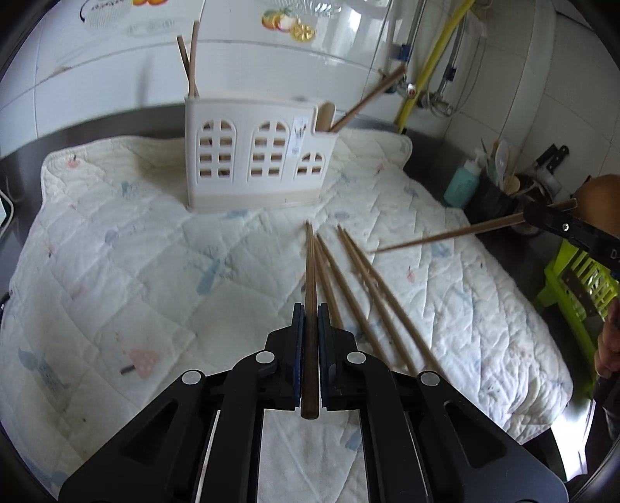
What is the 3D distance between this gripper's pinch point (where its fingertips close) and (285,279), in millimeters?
103

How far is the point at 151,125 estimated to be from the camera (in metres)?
0.274

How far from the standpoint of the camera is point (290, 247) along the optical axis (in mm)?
264

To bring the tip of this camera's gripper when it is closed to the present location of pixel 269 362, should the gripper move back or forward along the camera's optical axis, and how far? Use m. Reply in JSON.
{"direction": "back", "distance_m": 0.055}

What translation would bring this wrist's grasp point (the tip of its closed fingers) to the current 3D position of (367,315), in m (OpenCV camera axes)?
(0.054, 0.029, 0.089)

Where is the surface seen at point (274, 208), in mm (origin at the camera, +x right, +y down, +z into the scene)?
(-50, -55, 311)

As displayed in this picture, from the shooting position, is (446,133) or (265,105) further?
(446,133)

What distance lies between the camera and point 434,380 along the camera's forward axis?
2.42 inches

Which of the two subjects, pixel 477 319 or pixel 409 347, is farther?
pixel 477 319

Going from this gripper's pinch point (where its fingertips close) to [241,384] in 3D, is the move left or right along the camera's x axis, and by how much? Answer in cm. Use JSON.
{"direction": "left", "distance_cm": 2.2}

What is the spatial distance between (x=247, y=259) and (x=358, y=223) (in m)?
0.168

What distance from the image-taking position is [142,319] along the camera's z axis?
0.158 m

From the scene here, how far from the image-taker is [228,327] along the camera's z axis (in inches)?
7.04

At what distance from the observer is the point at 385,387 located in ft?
0.203

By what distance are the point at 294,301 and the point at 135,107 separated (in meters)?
0.393

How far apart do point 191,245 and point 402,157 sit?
1.649ft

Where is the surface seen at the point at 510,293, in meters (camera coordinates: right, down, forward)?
(0.334, 0.074, 0.294)

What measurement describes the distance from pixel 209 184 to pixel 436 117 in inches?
23.30

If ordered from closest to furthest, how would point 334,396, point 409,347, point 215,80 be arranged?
point 334,396, point 409,347, point 215,80

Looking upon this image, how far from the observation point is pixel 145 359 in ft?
0.446

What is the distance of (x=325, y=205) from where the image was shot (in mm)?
347

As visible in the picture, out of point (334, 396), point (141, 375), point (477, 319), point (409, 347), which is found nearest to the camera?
point (334, 396)

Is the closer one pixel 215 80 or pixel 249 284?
pixel 249 284

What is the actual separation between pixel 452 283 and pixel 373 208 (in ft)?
0.565

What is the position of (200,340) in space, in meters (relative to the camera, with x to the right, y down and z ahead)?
(-0.088, 0.071, 0.164)

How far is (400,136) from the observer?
0.475 m

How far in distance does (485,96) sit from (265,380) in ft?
2.410
